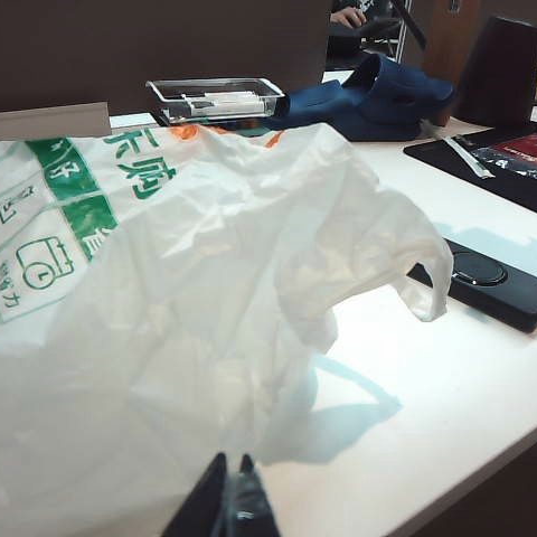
* **required lateral move for the bag at column 84, row 380:** Left.
* **distance camera to the bag at column 84, row 380:** 203 millimeters.
